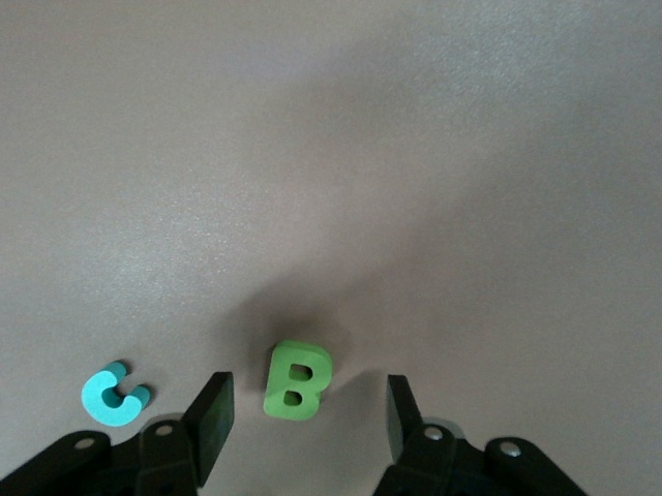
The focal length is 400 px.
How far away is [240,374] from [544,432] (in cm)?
13.4

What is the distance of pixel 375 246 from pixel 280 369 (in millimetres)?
62

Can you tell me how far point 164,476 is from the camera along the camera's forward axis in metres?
0.09

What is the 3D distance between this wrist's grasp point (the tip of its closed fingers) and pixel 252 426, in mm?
30

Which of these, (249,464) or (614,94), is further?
(249,464)

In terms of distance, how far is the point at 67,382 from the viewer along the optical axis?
0.17 m

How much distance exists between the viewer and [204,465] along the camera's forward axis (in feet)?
0.41

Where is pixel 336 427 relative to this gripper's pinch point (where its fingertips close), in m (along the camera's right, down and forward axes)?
(0.011, 0.014, 0.010)

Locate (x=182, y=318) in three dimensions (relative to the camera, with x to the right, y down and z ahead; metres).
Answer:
(-0.063, 0.027, 0.165)

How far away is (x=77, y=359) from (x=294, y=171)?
0.12m

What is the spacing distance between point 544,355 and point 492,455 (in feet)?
0.26

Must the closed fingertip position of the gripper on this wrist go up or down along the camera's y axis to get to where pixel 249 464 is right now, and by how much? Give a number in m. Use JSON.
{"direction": "down", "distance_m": 0.033}

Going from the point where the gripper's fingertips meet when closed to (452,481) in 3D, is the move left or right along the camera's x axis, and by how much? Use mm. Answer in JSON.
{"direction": "right", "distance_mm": 41}

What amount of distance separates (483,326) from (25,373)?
0.641ft

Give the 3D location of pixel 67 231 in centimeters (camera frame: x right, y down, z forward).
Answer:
(-10.6, -0.8, 15.9)

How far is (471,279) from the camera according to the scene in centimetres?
16.1

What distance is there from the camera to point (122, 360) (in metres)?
0.17

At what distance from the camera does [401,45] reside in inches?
5.71

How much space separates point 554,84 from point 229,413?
17.5 centimetres

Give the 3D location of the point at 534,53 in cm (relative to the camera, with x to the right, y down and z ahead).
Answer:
(7.3, -7.3, 14.5)

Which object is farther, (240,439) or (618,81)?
(240,439)

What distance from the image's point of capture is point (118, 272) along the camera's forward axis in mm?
162

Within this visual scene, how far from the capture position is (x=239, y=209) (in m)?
0.16

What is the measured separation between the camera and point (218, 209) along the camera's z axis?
0.16 metres
